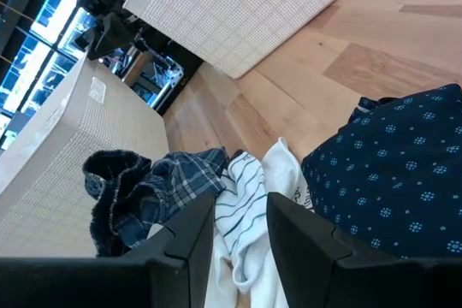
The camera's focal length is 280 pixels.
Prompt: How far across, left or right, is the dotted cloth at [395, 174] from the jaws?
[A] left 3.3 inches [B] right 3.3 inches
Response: B

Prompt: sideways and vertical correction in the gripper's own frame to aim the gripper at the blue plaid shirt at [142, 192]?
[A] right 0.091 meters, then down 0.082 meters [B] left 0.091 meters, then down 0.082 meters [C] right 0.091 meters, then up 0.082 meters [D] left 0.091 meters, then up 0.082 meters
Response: B

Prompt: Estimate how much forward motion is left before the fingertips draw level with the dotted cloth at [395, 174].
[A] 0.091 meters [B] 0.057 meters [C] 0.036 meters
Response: C

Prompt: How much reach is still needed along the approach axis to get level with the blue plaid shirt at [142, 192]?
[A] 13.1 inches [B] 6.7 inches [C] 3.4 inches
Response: B

